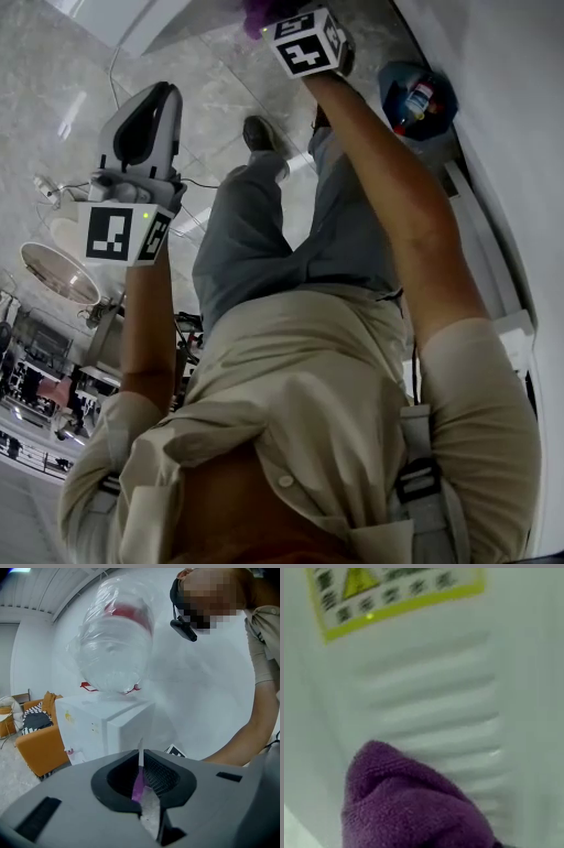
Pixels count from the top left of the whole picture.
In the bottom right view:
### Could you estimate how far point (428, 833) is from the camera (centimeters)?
approx. 8.2 centimeters

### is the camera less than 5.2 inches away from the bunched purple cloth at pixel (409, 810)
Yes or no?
yes

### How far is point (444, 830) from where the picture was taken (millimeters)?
approx. 82 millimeters

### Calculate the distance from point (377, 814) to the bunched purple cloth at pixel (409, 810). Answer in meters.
approx. 0.017 meters

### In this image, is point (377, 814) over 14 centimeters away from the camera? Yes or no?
no

